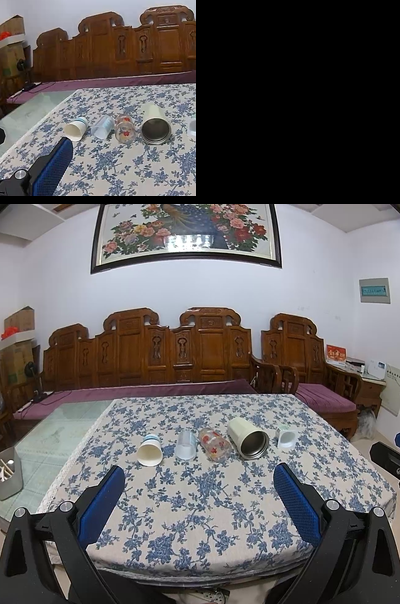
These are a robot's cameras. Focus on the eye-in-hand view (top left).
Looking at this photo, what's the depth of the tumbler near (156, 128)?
0.480 metres.

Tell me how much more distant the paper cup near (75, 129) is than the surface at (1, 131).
0.403 metres.

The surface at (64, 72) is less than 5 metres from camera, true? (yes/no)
Yes.

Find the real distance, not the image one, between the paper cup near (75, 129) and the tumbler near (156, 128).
0.273 metres.

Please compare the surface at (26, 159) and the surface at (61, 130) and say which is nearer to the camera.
The surface at (26, 159).

